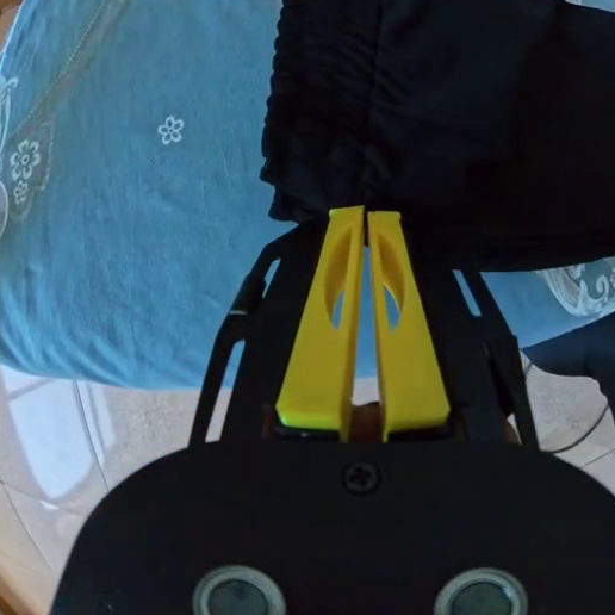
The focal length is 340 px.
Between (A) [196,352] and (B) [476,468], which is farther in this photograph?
(A) [196,352]

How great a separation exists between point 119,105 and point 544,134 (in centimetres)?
37.5

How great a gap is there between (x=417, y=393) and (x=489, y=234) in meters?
0.20

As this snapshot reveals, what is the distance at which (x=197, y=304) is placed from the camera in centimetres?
25.5

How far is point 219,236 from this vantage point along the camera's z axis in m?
0.25

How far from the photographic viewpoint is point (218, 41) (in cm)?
22.6

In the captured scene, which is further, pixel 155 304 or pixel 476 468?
pixel 155 304

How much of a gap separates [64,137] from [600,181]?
0.50m

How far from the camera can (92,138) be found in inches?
9.34

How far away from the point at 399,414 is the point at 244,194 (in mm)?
217

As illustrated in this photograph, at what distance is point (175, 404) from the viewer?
0.86 metres

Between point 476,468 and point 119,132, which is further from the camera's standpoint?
point 119,132

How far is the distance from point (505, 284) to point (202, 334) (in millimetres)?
247

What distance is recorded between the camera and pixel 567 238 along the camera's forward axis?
0.743 feet

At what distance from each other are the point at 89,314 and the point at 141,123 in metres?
0.16

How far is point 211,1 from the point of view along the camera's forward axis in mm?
219

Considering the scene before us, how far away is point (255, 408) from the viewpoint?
0.235ft

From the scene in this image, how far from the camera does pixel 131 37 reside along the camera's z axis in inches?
8.82

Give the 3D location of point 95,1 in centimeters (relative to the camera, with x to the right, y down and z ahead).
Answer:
(-24.4, -29.1, 21.4)

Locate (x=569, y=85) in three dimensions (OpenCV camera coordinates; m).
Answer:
(0.247, -0.199, 0.203)

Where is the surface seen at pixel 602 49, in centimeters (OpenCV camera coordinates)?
(31.7, -26.1, 19.1)
